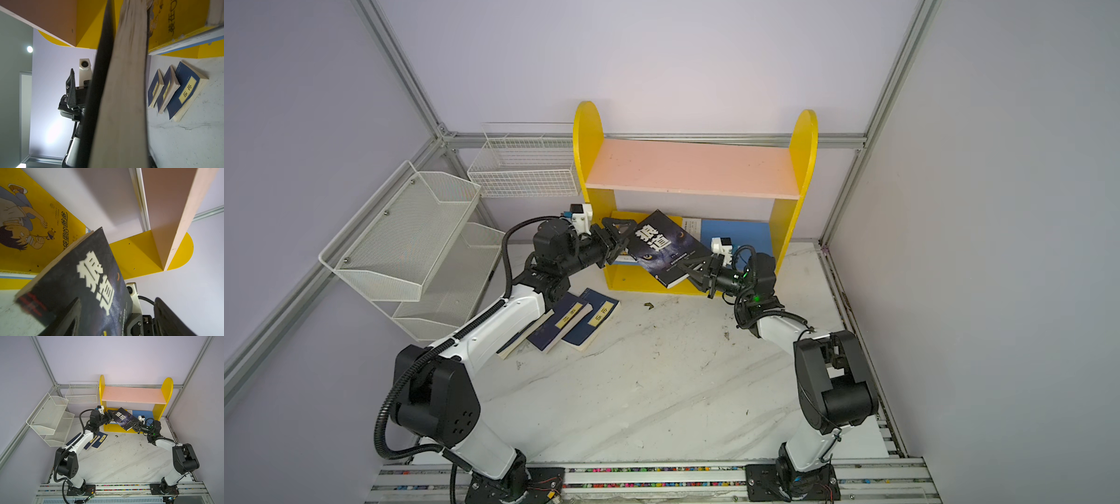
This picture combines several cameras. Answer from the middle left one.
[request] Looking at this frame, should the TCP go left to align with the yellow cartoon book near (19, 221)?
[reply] yes
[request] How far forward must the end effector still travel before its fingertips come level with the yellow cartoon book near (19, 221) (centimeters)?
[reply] 8.6 cm
